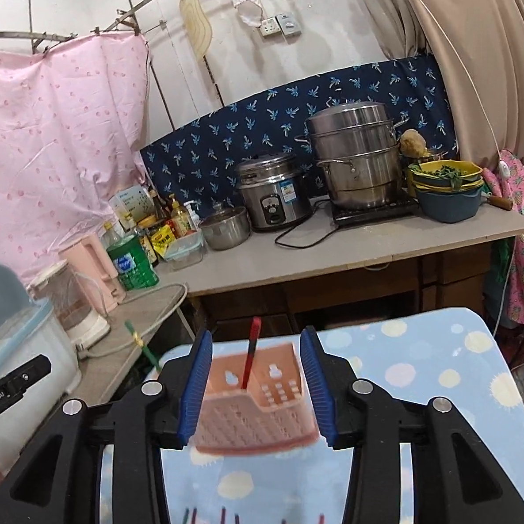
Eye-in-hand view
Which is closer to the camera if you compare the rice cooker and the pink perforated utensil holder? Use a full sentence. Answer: Of the rice cooker and the pink perforated utensil holder, the one in front from the camera's view is the pink perforated utensil holder.
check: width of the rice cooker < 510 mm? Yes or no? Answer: Yes
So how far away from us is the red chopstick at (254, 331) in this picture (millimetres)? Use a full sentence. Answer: The distance from the camera to the red chopstick at (254, 331) is 246 mm.
